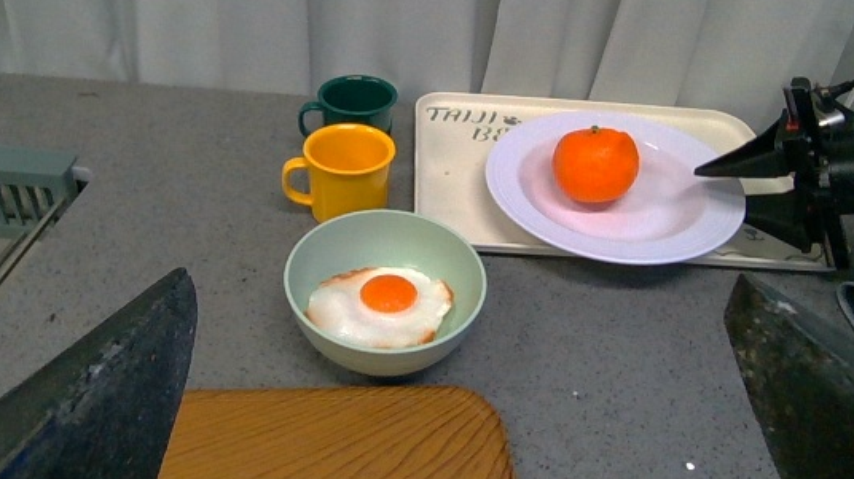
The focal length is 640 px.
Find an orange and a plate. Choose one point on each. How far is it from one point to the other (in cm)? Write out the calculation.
Orange: at (595, 163), depth ~ 54.9 cm
Plate: at (676, 215), depth ~ 58.1 cm
Offset in the image plane ~ 9.7 cm
Depth offset = 58.1 - 54.9 = 3.2 cm
Distance = sqrt(offset in the image plane**2 + depth offset**2) = sqrt(9.7**2 + 3.2**2) = 10.2 cm
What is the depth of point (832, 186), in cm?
45.6
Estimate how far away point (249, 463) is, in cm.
35.1
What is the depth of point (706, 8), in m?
0.67
